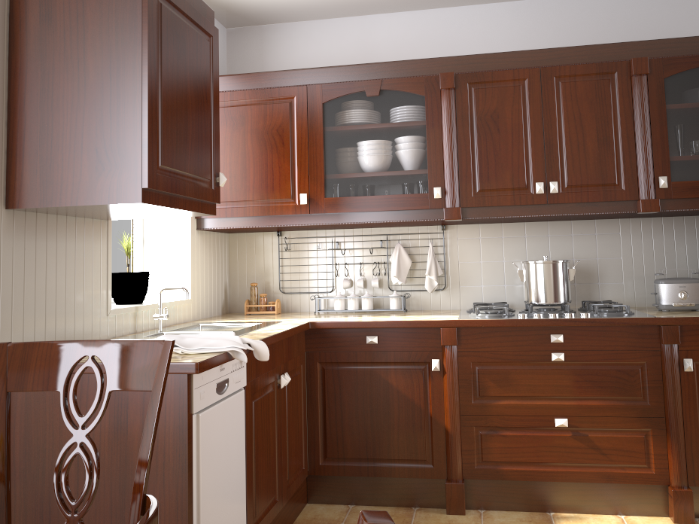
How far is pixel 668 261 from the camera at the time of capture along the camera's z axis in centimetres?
331

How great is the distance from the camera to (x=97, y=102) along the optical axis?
1.92 m

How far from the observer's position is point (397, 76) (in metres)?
3.12

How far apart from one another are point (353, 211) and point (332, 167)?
0.24 metres

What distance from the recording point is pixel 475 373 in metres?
2.93

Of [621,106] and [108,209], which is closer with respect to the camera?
[108,209]

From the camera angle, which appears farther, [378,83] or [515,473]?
[378,83]

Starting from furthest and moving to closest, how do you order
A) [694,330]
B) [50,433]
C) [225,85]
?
[225,85] → [694,330] → [50,433]

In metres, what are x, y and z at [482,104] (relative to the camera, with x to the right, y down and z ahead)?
(0.62, -0.73, 3.03)

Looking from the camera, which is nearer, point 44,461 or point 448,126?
point 44,461

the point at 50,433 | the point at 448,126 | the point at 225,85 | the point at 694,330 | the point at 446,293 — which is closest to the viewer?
the point at 50,433

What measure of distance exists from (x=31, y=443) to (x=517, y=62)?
246 centimetres

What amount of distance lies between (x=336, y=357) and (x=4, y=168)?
1610mm

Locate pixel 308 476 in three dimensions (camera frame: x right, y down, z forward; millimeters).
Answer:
(-182, 962, 3093)

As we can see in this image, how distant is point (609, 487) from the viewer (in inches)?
112

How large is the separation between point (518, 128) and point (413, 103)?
0.50 metres

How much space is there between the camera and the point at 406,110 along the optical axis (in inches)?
122

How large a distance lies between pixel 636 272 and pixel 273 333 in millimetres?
1918

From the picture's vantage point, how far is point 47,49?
1.95 metres

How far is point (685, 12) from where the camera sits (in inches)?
130

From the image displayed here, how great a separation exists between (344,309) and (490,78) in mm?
1379

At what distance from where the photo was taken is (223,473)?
205 cm

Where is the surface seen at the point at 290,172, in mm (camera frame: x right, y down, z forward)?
(-285, -433, 3208)
